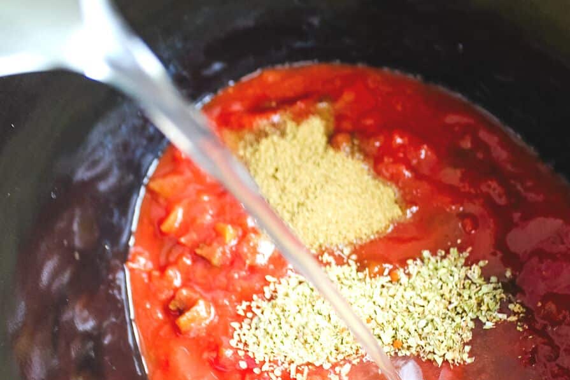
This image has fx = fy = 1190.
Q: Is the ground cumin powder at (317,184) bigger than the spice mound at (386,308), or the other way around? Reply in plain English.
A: Measured along its longest side, the larger of the ground cumin powder at (317,184) and the spice mound at (386,308) is the spice mound.
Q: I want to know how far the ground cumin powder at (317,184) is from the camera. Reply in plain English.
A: Along the camera's viewing axis, the ground cumin powder at (317,184) is 41.1 cm out.
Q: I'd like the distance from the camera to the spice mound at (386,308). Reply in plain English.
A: In this image, the depth of the spice mound at (386,308) is roughly 40.0 cm.
